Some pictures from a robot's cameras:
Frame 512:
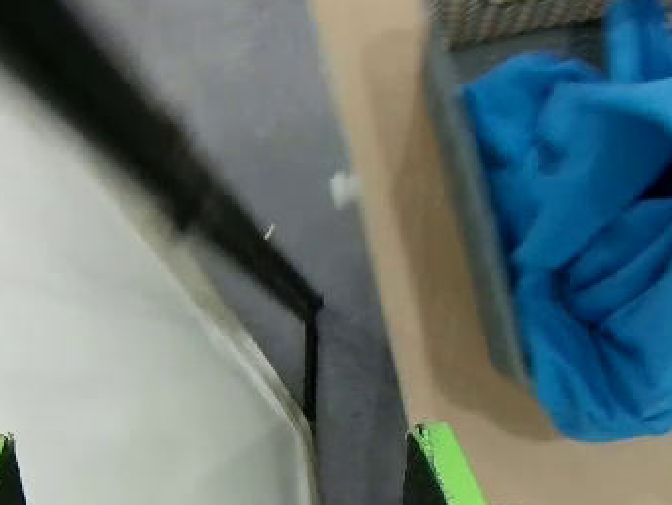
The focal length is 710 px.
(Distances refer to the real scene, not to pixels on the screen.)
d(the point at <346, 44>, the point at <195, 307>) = 86.4 cm
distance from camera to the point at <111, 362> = 74.2 cm
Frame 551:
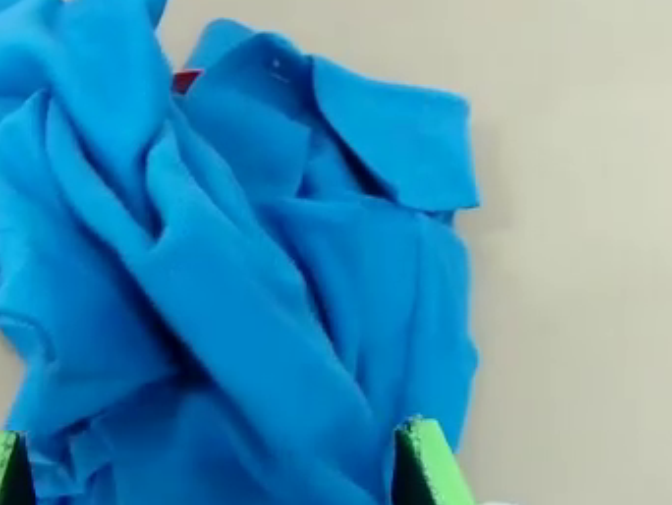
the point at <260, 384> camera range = 15.8 cm
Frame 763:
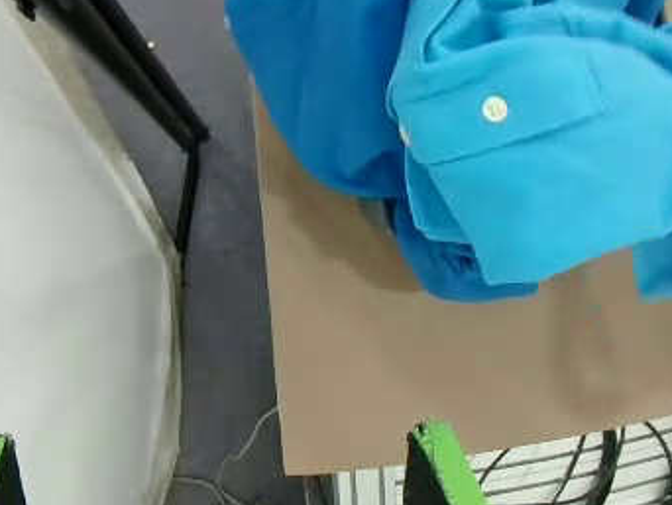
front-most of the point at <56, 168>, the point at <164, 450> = The point at <56, 168>
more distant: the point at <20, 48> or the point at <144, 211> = The point at <144, 211>
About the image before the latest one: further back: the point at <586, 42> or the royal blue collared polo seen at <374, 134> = The point at <586, 42>
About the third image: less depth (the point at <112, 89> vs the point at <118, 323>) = The point at <118, 323>
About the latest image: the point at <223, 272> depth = 142.4 cm
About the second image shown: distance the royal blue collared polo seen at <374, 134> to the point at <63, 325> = 13.9 cm
